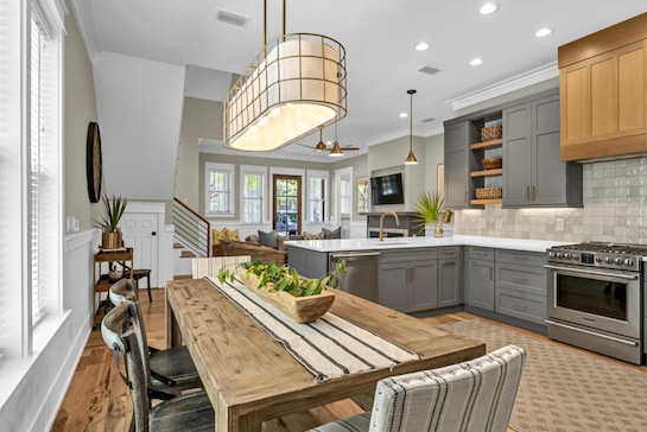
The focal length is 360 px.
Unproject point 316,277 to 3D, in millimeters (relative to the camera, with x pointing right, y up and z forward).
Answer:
(-71, -627, 3757)

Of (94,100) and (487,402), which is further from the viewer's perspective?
(94,100)

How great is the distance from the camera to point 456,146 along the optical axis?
486 cm

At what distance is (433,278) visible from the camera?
4.23 metres

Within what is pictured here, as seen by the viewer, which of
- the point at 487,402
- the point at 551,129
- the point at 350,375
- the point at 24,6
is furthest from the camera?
the point at 551,129

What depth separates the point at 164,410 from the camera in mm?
1449

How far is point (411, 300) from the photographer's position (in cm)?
408

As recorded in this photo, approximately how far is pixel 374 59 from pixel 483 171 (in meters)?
1.95

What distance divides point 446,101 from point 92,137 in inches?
183

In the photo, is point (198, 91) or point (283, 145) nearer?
point (283, 145)

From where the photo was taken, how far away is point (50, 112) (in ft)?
8.19

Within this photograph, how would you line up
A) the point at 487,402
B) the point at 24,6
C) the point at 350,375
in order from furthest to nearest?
the point at 24,6 > the point at 350,375 > the point at 487,402

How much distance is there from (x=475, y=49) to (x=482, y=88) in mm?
1236

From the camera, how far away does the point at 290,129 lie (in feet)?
6.70

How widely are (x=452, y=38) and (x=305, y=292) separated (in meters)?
3.13

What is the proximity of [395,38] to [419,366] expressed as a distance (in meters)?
3.27

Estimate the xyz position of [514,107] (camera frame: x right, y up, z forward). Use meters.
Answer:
(2.20, 1.25, 4.12)

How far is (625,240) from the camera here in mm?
3469

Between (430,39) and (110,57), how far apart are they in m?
3.41

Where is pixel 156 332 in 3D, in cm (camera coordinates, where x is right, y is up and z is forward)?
(-168, -118, 373)

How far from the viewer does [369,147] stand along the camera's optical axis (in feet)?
28.1

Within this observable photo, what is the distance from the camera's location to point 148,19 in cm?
323

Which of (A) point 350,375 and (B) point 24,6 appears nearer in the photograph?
(A) point 350,375
